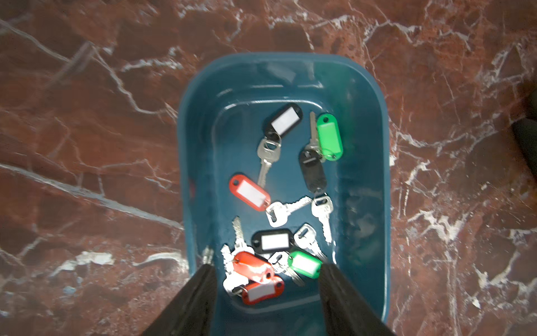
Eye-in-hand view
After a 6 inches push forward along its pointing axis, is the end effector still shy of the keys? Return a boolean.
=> False
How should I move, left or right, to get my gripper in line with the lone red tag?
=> left
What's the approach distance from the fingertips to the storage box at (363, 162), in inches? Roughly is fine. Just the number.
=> 4
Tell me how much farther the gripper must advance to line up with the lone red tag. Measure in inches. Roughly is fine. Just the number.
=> 4
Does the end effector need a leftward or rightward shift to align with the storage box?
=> right
